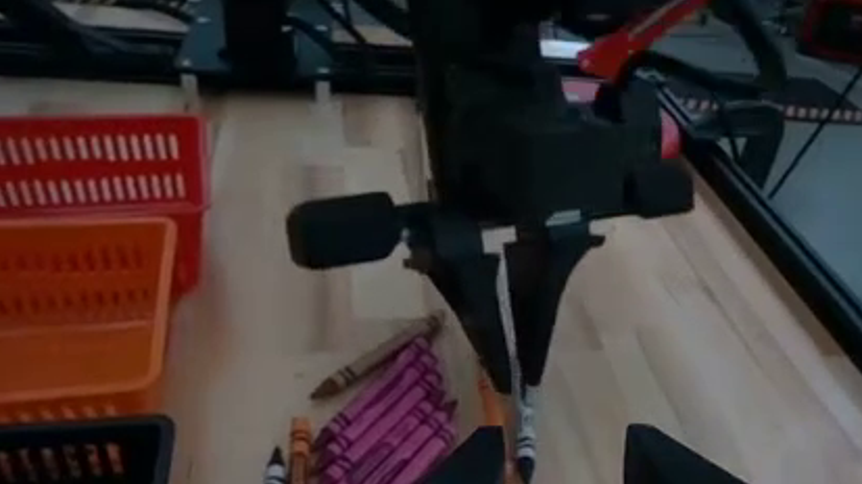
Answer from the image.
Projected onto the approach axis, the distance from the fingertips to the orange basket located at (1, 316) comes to 8.3 inches.
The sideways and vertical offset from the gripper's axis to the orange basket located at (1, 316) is 10.0 inches left and 1.9 inches down.
